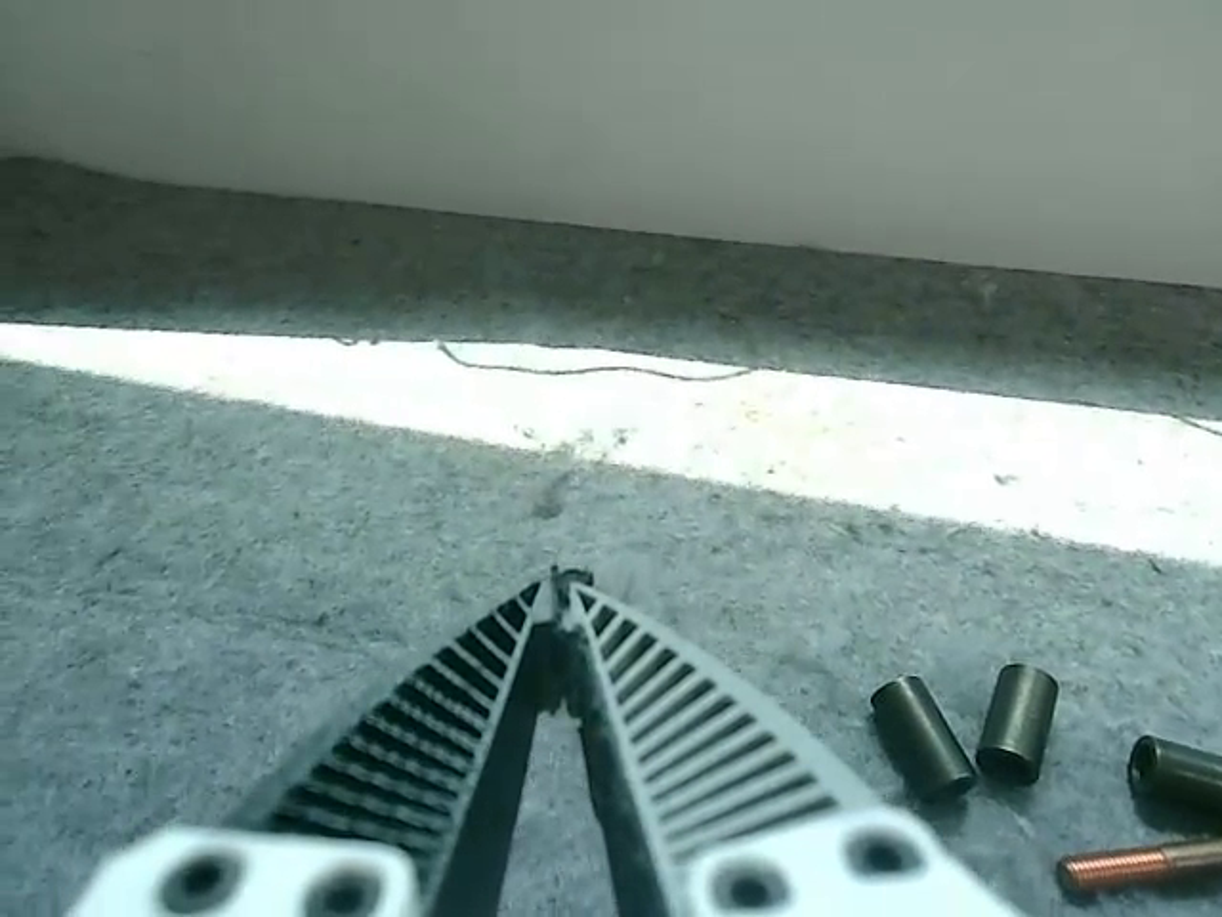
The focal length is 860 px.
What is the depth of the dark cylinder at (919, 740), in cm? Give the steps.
Physical span ≈ 1.9 cm
Edges: (892, 757), (948, 724)
Span in the image = √((948 − 892)² + (757 − 724)²) = 65 px
Depth = focal length × physical span ÷ span in the image = 860 × 1.9 ÷ 65 = 25.1 cm
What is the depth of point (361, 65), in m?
0.47
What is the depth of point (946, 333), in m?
0.43
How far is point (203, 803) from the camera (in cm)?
25.3
